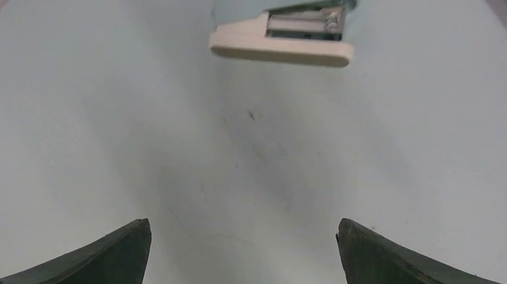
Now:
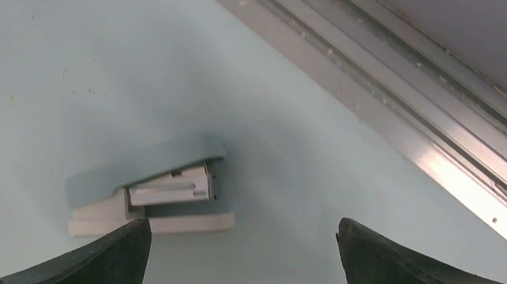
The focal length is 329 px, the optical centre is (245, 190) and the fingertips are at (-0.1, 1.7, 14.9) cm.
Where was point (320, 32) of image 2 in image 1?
out of view
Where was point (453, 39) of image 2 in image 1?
out of view
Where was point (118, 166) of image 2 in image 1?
out of view
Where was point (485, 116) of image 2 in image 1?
out of view
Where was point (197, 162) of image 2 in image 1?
[338, 1]
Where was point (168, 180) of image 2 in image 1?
[308, 13]
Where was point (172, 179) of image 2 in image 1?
[312, 12]
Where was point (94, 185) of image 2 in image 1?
[243, 6]
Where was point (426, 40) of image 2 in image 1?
out of view
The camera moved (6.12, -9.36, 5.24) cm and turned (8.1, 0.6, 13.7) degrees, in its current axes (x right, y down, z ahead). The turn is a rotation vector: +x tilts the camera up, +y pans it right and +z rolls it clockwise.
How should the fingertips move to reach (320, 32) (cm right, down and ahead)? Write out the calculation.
Match in image 1: out of view, so can't triangulate
Estimated depth ≈ 19.5 cm
Right of the camera = (x - centre x) * depth / focal length = (320 - 245) * 19.5 / 329 = 4.4 cm
Down from the camera = (y - centre y) * depth / focal length = (32 - 190) * 19.5 / 329 = -9.4 cm
From the fingertips = (right, down, depth) - fingertips = (4.4, -9.4, 19.5) - (-0.1, 1.7, 14.9) = (4.5, -11.1, 4.6) cm
Between the fingers? no
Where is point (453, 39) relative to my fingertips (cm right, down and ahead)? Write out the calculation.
Match in image 1: out of view, so can't triangulate
Estimated depth ≈ 16.3 cm
Right of the camera ≈ 10.5 cm
Down from the camera ≈ -7.6 cm
From the fingertips = (right, down, depth) - fingertips = (10.5, -7.6, 16.3) - (-0.1, 1.7, 14.9) = (10.6, -9.3, 1.4) cm
Between the fingers? no
